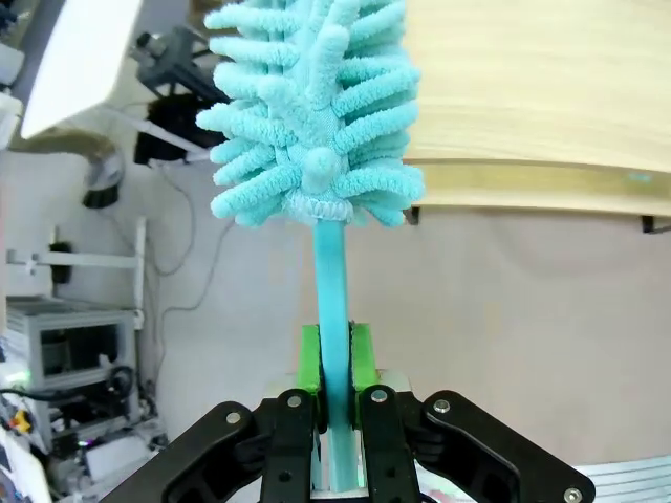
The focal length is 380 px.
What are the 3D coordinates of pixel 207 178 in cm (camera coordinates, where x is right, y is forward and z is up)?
(-63.5, 176.3, 38.2)

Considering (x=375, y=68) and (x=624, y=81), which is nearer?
(x=375, y=68)

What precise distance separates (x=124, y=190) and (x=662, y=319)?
2357 mm

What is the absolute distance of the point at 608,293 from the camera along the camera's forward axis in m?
0.49

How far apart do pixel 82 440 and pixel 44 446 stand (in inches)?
8.68

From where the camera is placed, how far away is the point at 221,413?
9.9 centimetres

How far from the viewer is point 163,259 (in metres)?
1.81

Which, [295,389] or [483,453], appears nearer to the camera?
[483,453]

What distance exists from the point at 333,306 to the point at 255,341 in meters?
1.60

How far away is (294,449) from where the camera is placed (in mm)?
88

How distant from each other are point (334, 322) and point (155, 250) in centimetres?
195.8

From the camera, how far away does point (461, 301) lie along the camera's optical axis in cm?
56.6

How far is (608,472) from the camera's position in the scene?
0.49m

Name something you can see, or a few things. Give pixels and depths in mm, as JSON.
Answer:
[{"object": "teal duster", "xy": [316, 116], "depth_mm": 95}]

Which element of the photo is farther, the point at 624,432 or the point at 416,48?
the point at 624,432

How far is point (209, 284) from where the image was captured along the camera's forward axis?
172.1cm

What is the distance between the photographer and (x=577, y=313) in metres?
0.51

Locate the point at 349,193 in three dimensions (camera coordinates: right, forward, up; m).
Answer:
(0.003, 0.104, 0.017)
